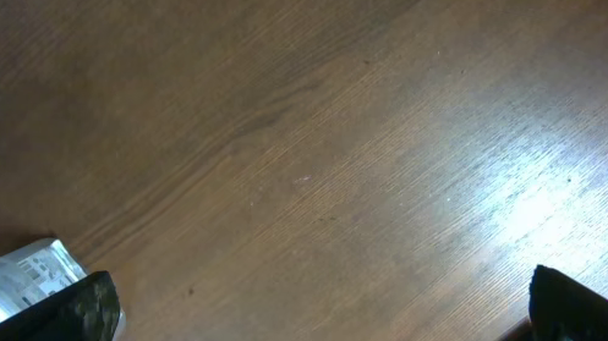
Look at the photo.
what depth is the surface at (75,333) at 7.5 cm
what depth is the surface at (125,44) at 34.7 cm
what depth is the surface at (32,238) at 37.5 cm
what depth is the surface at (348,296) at 38.9 cm
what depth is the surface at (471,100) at 36.1 cm
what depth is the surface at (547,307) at 8.3 cm
